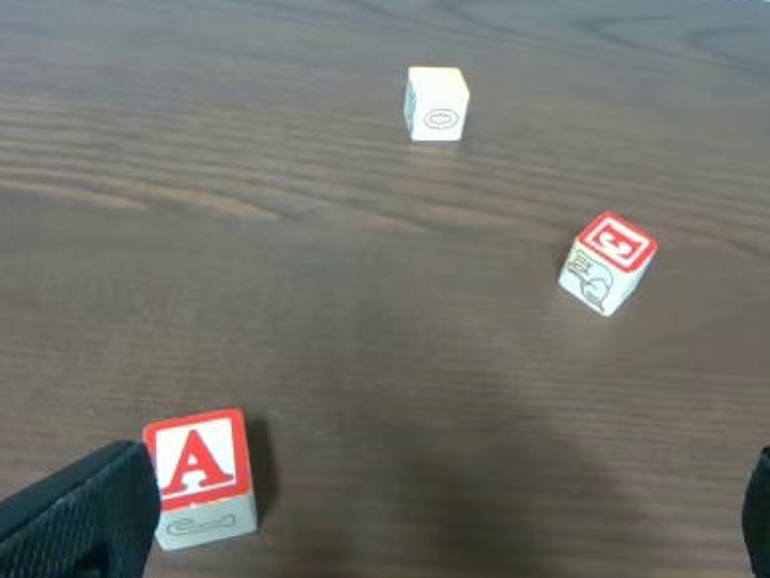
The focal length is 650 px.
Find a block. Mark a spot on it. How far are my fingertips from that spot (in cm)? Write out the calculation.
Where the fingertips would meet: pixel (439, 478), depth ≈ 9.5 cm
Block: pixel (614, 248), depth ≈ 28.9 cm
Ahead = object depth − fingertip depth = 28.9 − 9.5 = 19.4 cm
Right of the fingertips ≈ 7.6 cm
Down from the fingertips ≈ -3.5 cm
Straight-line distance = √(ahead² + right² + down²) = √(19.4² + 7.6² + (-3.5)²) = 21.1 cm
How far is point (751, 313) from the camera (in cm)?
31.7
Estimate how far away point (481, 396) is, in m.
0.261
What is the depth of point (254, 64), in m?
0.402
